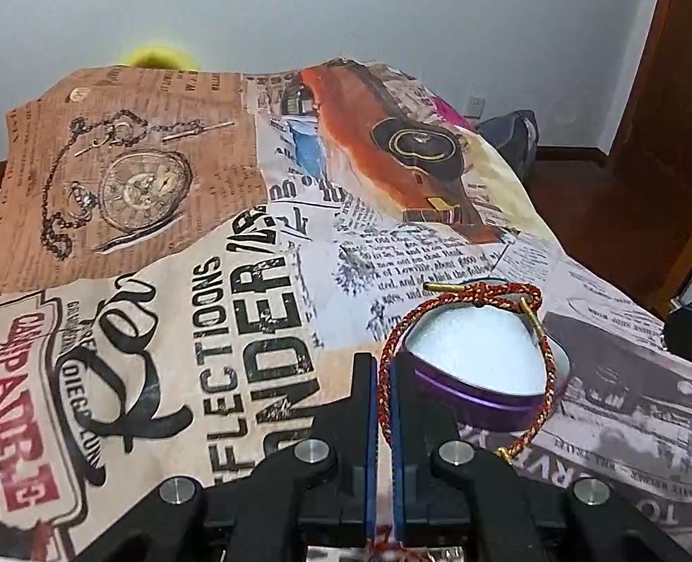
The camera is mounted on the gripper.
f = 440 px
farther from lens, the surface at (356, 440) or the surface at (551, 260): The surface at (551, 260)
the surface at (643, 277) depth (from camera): 130.3 cm
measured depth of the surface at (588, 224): 153.2 cm
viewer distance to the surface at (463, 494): 7.1 cm
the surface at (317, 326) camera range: 28.0 cm
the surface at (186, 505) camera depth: 6.6 cm
